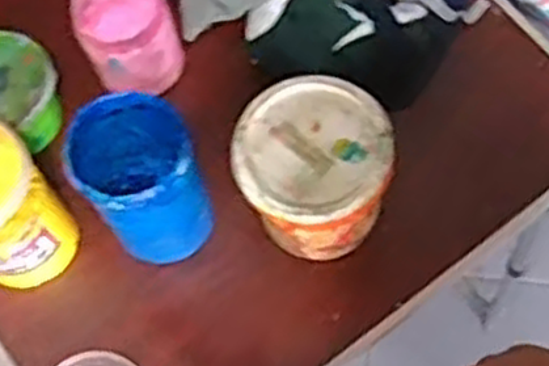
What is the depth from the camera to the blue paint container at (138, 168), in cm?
79.6
